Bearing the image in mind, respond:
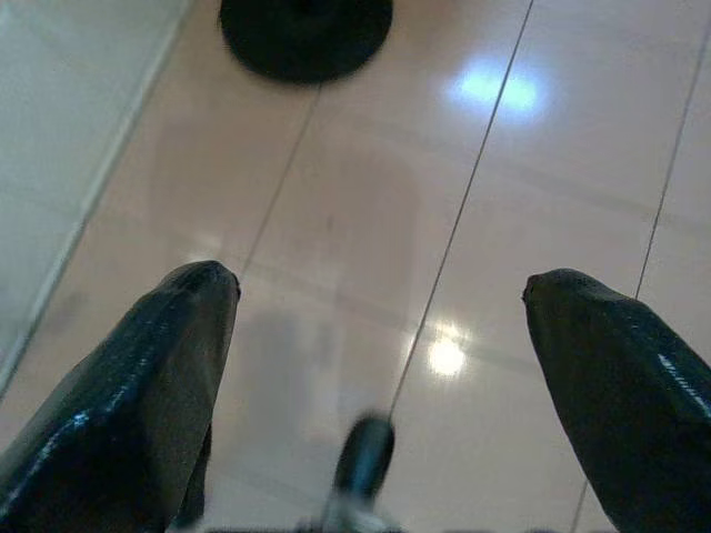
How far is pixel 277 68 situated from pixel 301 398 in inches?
22.08

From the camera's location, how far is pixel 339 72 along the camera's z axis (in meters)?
0.786

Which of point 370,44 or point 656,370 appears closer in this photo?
point 656,370

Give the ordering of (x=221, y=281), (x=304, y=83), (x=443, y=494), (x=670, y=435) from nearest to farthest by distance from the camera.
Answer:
(x=670, y=435) → (x=221, y=281) → (x=443, y=494) → (x=304, y=83)

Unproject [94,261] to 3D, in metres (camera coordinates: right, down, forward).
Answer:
(-0.426, 0.001, 0.723)

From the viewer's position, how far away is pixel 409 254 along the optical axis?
2.269ft

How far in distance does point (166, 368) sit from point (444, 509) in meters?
0.643

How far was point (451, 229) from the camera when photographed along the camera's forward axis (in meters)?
0.695

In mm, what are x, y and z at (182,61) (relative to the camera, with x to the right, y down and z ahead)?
(-316, -360, 806)

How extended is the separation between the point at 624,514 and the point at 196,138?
816mm

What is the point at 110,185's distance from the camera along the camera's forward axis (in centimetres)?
75.3

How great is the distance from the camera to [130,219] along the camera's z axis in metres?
0.738

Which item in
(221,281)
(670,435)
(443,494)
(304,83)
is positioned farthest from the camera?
(304,83)

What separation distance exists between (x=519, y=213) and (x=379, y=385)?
33.7 centimetres

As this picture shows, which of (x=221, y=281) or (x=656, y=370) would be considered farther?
(x=221, y=281)

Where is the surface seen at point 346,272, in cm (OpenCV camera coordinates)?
(-1.8, 1.8, 69.1)

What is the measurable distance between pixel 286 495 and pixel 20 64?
0.661 meters

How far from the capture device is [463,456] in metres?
0.618

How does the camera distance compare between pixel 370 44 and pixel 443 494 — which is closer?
pixel 443 494

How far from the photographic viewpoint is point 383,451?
0.618 meters

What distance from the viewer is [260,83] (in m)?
0.799

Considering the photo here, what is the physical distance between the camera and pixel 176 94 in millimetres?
794

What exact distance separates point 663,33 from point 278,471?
0.939m
